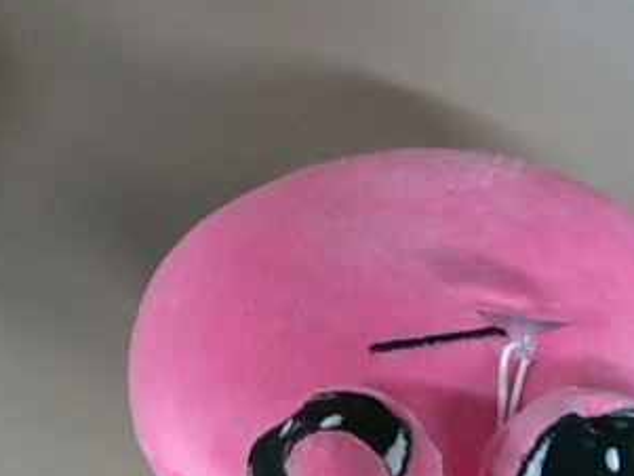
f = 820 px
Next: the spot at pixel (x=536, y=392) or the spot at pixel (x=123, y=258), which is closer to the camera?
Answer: That's the spot at pixel (x=536, y=392).
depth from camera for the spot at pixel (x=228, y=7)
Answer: Close to 413 mm.
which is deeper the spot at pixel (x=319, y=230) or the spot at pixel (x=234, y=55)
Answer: The spot at pixel (x=234, y=55), by depth.
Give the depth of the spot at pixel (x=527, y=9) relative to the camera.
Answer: Close to 387 mm.
